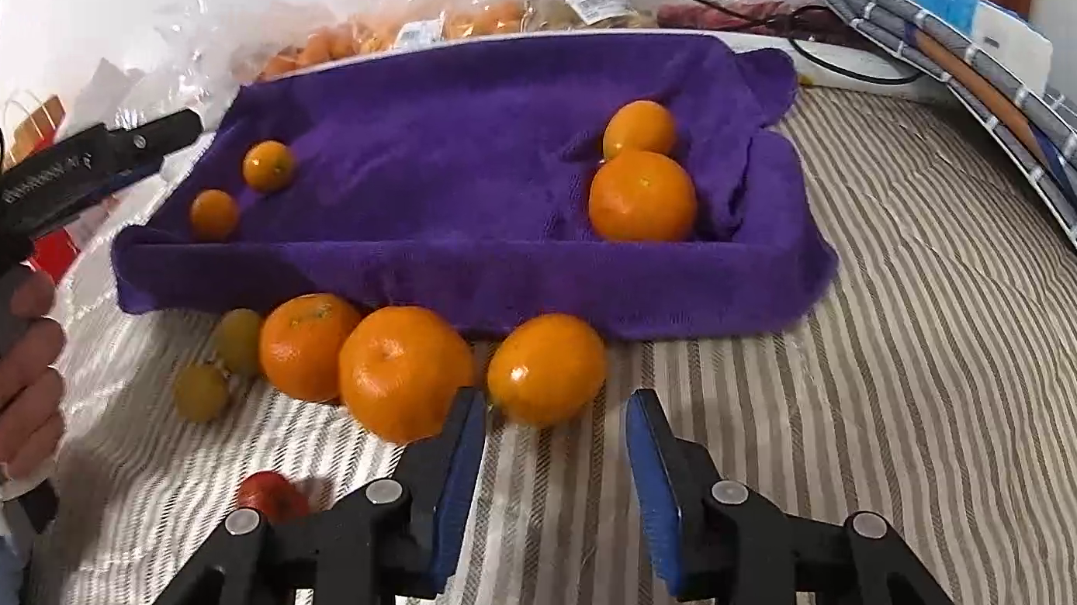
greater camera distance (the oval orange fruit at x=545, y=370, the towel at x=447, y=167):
towel
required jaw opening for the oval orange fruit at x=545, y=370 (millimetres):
35
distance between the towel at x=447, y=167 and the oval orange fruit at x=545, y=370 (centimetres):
15.3
